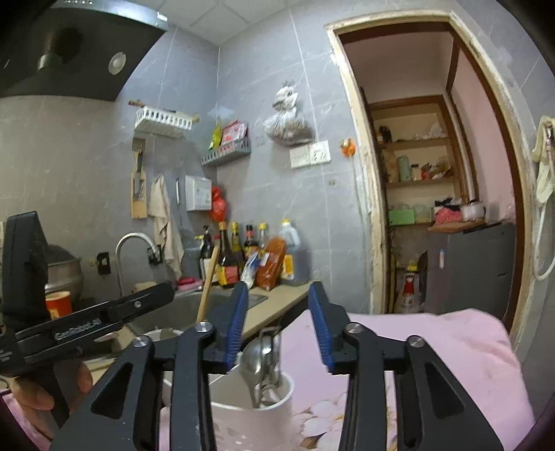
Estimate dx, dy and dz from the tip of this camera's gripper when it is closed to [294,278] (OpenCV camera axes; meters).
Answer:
(0.071, 0.139, 0.652)

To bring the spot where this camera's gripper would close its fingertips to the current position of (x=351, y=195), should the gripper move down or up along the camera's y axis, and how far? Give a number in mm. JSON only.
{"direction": "up", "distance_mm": 170}

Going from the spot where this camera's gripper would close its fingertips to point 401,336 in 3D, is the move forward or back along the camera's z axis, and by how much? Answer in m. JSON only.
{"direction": "forward", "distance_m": 0.195}

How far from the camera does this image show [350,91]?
2.295 feet

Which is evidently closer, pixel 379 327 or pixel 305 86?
pixel 379 327

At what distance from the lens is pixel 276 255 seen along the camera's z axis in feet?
2.621

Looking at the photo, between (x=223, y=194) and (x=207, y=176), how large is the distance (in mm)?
131

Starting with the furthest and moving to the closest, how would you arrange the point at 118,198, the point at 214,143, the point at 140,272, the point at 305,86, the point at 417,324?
the point at 214,143, the point at 305,86, the point at 140,272, the point at 118,198, the point at 417,324

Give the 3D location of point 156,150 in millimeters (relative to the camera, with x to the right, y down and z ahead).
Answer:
(-531, -362, 802)

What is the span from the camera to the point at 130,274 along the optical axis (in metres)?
0.691

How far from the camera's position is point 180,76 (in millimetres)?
868

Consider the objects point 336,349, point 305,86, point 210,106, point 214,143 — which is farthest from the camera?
point 210,106

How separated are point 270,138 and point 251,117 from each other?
186mm

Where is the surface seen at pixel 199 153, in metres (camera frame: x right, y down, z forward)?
(-0.393, -0.407, 1.013)

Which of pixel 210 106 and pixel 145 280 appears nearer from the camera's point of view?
pixel 145 280

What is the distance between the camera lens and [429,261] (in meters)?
1.165

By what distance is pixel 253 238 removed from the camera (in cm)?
95.3

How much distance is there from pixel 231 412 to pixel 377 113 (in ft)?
7.719

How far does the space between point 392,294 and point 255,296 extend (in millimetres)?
1375

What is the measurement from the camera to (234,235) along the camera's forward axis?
99.4 centimetres

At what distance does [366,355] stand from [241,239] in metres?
0.985

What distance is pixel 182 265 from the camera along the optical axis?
0.878 meters

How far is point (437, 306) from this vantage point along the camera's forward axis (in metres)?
0.945

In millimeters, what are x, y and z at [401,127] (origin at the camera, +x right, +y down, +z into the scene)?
(1252, -1033, 1673)

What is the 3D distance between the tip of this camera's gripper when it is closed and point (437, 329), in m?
0.387

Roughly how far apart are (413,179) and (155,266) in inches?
80.85
